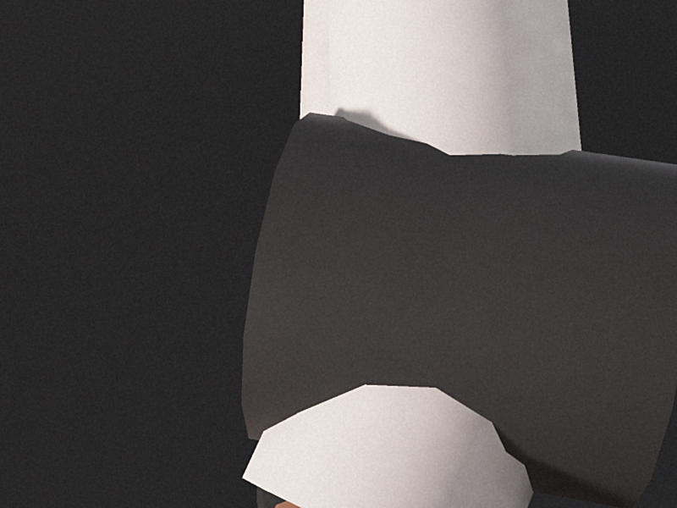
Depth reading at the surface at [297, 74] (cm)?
120.7 centimeters.
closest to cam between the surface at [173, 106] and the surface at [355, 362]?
The surface at [355, 362].
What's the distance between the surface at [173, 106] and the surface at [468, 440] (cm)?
95.2 centimeters.
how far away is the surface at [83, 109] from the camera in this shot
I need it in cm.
114.4 centimeters.
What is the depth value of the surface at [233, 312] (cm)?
92.4 centimeters.
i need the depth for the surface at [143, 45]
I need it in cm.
124.4 centimeters.
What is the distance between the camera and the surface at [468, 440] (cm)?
25.2 centimeters.
